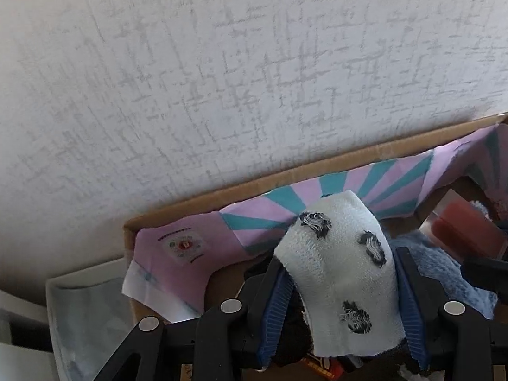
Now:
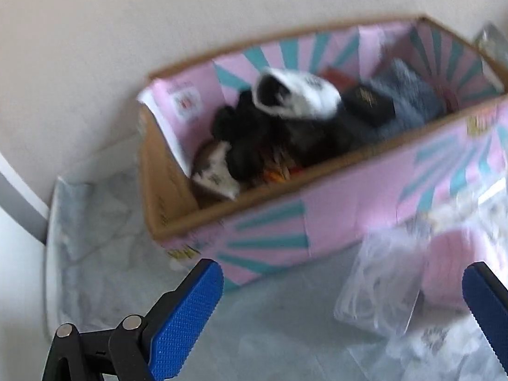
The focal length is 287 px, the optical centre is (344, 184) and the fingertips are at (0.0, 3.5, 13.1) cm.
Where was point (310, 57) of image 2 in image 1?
[360, 186]
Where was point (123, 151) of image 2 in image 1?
[112, 267]
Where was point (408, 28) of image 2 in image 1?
[489, 132]
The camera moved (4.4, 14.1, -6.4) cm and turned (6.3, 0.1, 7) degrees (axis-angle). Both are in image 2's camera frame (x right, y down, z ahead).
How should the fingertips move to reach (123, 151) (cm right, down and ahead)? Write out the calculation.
In image 1: (112, 267)
Lens distortion: too large to triangulate
Depth by eye ≈ 22.0 cm
Right of the camera ≈ -21.9 cm
Down from the camera ≈ -3.2 cm
Offset = (right, down, depth) - fingertips = (-21.9, -3.2, 22.0) - (0.0, 3.5, 13.1) = (-21.9, -6.7, 8.9) cm
Between the fingers? no
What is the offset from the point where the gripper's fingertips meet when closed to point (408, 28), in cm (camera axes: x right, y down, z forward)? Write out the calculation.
In image 1: (489, 132)
Lens distortion: too large to triangulate
Depth by eye ≈ 28.3 cm
Right of the camera ≈ 7.2 cm
Down from the camera ≈ -17.6 cm
Offset = (right, down, depth) - fingertips = (7.2, -17.6, 28.3) - (0.0, 3.5, 13.1) = (7.2, -21.1, 15.2) cm
Between the fingers? no
